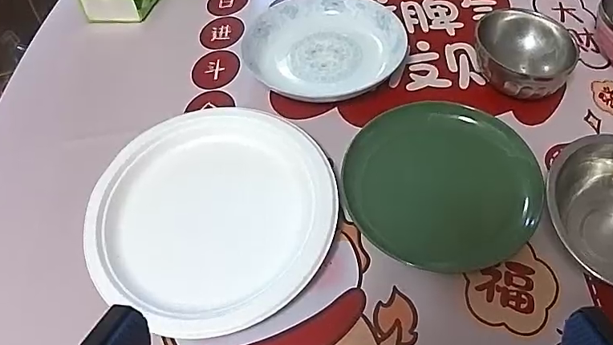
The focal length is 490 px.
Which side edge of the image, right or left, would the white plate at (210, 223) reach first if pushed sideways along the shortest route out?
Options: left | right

left

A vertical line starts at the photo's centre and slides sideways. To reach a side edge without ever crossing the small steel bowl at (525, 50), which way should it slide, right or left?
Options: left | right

left

